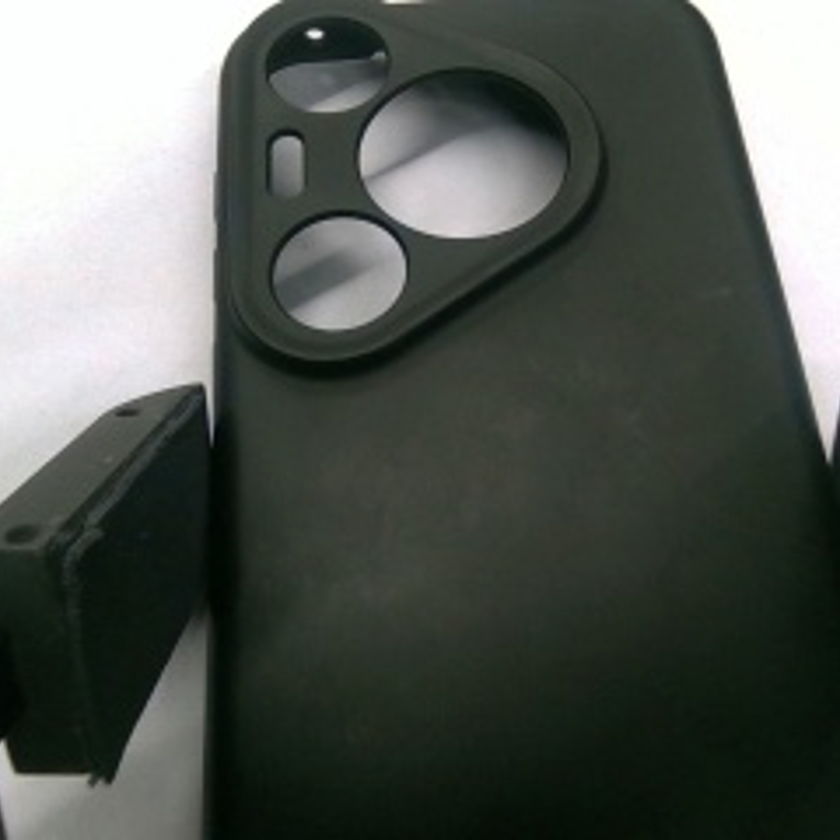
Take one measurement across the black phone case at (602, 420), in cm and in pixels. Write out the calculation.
True span ≈ 7.0 cm
Opposite edges: (218, 420), (813, 420)
Span in the image = 813 - 218 = 595 px
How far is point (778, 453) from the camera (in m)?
0.086
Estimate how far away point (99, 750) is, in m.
0.065
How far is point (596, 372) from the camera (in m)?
0.089
